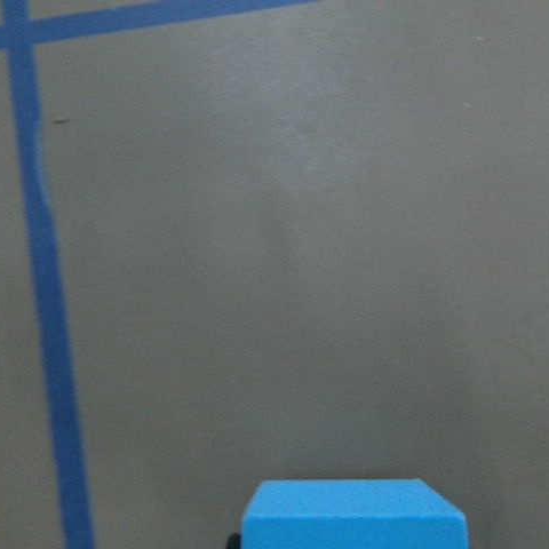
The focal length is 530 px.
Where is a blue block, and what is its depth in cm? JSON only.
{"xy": [289, 514], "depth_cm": 12.4}
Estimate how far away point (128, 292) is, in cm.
18.2
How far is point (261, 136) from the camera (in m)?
0.193
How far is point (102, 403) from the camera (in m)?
0.176
